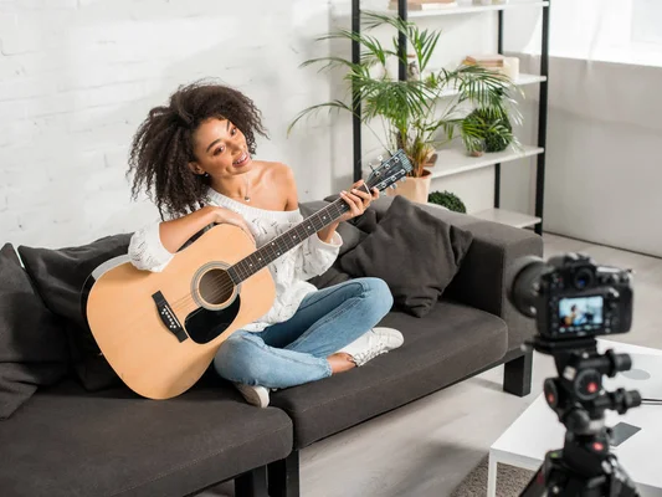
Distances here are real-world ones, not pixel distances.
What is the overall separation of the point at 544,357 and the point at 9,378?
1.92m

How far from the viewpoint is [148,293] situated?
269 centimetres

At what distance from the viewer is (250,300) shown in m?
2.81

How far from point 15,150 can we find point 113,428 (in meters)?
1.35

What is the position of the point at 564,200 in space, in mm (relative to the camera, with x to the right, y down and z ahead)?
(1129, -231, 5113)

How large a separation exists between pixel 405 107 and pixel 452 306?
1.05 meters

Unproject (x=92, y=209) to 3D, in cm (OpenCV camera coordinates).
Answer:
(-85, -14, 375)

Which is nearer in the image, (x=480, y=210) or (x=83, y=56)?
(x=83, y=56)

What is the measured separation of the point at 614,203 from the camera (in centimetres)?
490

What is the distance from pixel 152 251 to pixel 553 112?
2.89m

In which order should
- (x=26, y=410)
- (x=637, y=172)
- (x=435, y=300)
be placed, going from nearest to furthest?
(x=26, y=410), (x=435, y=300), (x=637, y=172)

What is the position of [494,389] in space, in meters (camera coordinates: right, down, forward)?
(0.54, 0.46, 3.48)

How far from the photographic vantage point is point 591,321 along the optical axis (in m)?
1.58

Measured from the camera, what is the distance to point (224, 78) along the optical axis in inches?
156

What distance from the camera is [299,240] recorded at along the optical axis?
2.81m

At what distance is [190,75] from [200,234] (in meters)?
1.26

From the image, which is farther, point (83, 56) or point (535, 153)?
point (535, 153)

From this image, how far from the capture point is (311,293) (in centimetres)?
301

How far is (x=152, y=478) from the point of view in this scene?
2348mm

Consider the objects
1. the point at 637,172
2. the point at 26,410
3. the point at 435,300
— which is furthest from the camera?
the point at 637,172

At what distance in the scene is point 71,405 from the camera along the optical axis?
2620mm

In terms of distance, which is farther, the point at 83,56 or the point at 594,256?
the point at 594,256

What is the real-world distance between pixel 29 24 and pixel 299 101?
1.18 m
